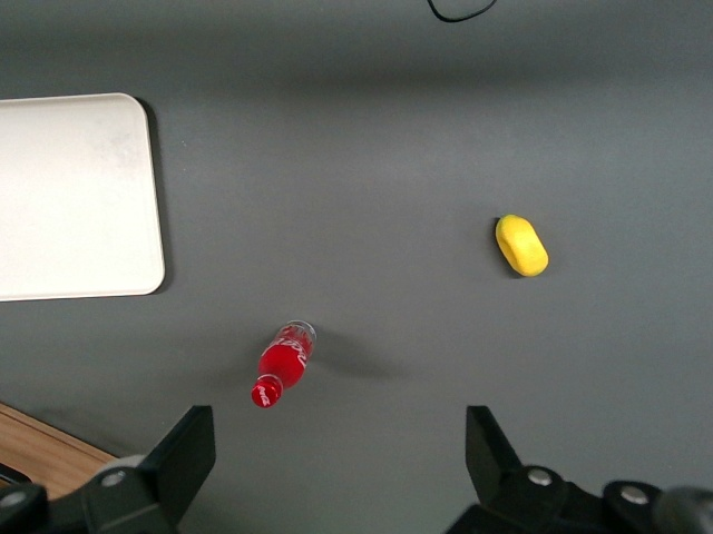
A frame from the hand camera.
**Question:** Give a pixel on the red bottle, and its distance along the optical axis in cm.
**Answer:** [283, 363], 47.2 centimetres

